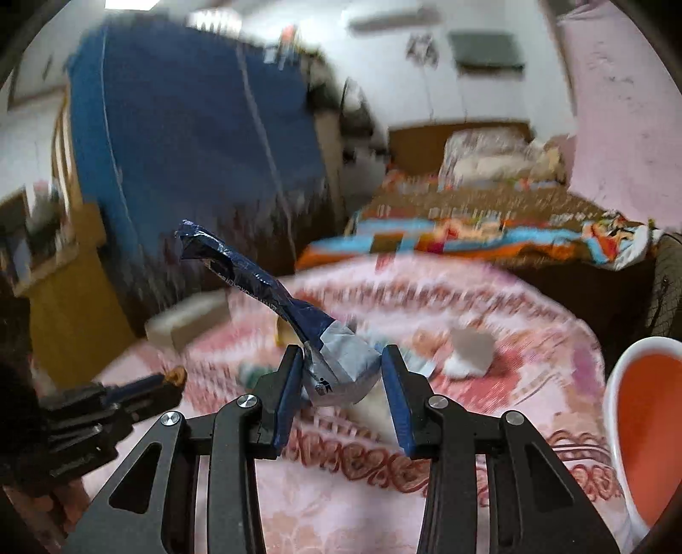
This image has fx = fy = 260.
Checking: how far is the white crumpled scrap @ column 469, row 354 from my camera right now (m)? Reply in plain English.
It's 0.19m away.
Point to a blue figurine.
I can't find the blue figurine in this picture.
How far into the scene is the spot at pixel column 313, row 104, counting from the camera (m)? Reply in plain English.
Depth: 1.61m.
